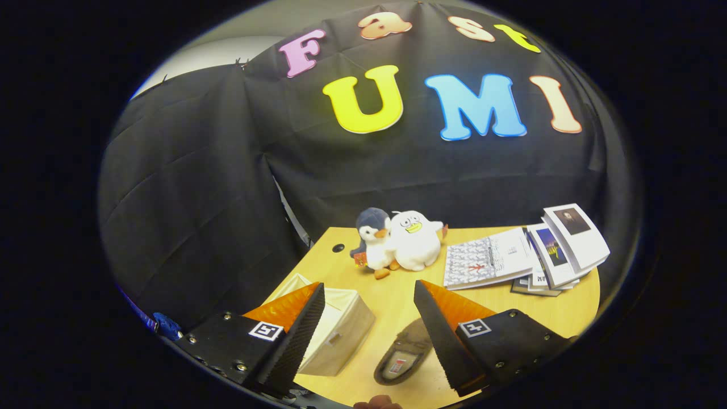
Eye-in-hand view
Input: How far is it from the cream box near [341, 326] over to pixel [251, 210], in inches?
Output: About 35.1 inches
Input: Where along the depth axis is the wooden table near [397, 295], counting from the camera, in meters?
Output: About 0.483 meters
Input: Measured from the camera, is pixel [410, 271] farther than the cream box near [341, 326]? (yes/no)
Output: Yes
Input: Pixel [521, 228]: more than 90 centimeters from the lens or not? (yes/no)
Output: No
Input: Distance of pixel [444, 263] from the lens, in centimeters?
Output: About 53.6 centimeters
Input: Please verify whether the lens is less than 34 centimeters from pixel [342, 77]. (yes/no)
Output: No
